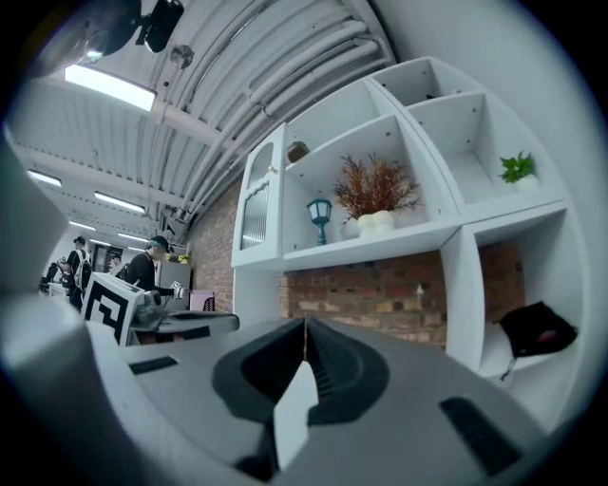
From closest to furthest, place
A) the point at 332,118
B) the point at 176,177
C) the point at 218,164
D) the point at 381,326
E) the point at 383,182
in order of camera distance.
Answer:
the point at 383,182
the point at 381,326
the point at 332,118
the point at 218,164
the point at 176,177

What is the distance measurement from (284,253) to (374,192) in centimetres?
29.9

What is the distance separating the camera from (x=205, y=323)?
0.418ft

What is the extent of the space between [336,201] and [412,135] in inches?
14.83

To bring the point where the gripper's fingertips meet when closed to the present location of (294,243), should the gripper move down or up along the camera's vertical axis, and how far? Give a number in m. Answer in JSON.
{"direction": "up", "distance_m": 0.052}

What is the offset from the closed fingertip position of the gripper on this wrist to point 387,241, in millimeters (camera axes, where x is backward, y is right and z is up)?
(-137, 162, 56)

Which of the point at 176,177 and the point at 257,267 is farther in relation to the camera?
the point at 176,177

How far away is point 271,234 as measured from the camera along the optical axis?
1.347 ft

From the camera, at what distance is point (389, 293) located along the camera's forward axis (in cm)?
45.7

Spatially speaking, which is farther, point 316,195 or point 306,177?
point 316,195

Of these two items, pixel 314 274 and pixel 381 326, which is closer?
pixel 381 326

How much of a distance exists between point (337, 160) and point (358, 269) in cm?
41.1

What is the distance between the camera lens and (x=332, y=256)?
0.365 metres

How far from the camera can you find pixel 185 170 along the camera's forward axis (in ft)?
5.910

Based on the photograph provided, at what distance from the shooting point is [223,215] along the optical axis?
1627 millimetres

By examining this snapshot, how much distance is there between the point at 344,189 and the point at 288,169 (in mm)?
208

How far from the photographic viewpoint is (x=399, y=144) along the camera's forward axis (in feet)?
1.106

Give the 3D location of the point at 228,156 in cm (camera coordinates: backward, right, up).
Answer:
(-131.7, -82.2, 95.6)

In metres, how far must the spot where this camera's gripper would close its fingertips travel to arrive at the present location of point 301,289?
0.616

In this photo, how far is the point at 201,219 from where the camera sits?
7.990 feet

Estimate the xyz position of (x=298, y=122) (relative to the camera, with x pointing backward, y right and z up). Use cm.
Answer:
(-55.1, -2.2, 56.3)

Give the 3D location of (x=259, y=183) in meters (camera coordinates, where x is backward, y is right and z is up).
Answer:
(-0.540, -0.177, 0.241)

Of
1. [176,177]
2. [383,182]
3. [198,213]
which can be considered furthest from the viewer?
[198,213]

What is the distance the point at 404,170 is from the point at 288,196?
382 millimetres

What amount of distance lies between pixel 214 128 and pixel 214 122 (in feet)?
0.225

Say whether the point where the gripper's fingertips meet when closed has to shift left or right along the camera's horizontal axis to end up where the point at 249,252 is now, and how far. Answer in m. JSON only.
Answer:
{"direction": "left", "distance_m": 0.180}

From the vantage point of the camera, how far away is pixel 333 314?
1.862 feet
